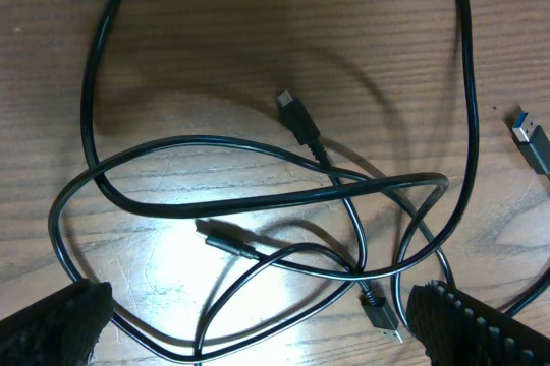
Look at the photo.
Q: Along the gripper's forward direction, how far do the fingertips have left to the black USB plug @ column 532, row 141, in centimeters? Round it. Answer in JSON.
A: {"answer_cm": 10}
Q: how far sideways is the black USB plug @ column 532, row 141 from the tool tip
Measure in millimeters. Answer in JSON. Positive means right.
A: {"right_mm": 151}
